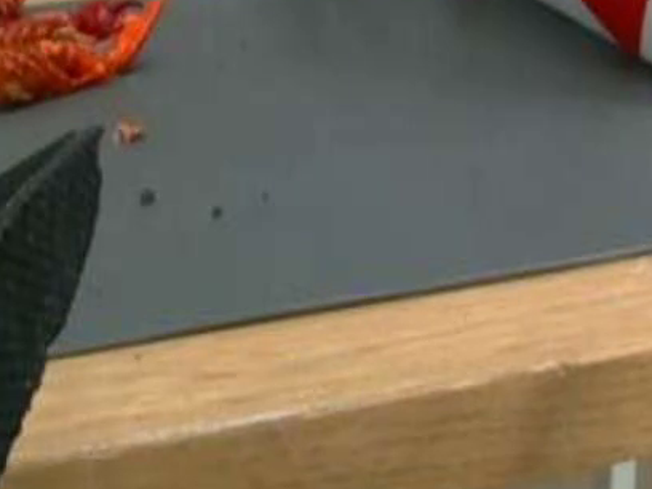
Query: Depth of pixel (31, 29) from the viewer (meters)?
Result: 0.351 meters from the camera.
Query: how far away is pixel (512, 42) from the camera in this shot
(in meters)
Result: 0.349 meters.
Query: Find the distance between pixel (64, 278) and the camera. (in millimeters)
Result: Maybe 108 millimeters.
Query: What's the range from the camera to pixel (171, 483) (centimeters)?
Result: 16.7 centimeters from the camera.
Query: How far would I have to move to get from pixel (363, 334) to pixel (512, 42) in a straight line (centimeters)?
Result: 20.0 centimeters or so.
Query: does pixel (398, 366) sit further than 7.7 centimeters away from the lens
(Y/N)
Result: Y.
